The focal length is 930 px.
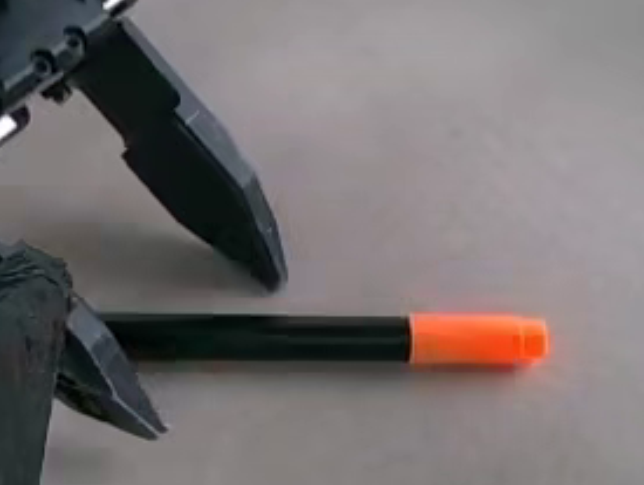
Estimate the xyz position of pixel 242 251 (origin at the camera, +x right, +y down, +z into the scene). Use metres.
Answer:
(-0.020, 0.002, 0.231)

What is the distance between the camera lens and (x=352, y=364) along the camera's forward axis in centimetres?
22.3

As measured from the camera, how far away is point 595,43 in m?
0.296

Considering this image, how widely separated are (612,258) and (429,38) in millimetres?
96

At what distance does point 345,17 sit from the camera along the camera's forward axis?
0.301m

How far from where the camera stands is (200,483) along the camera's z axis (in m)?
0.204

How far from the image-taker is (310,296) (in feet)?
0.770

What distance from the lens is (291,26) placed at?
0.297m

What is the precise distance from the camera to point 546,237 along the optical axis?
0.814 feet

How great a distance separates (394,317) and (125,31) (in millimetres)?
95

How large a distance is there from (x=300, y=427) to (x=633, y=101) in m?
0.146

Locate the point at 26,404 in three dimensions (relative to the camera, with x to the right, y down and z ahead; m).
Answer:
(-0.029, 0.016, 0.088)

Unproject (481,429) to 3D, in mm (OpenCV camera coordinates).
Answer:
(36, 43, 214)

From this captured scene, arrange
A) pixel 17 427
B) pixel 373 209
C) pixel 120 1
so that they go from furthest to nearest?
pixel 373 209
pixel 120 1
pixel 17 427

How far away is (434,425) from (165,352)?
65mm

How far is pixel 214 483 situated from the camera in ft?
0.668

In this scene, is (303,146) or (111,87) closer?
(111,87)

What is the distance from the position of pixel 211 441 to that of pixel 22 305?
0.423ft

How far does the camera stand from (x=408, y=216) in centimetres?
25.1

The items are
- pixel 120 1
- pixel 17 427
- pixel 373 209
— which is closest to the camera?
pixel 17 427

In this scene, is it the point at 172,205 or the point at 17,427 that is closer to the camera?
the point at 17,427

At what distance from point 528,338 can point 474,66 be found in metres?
0.104
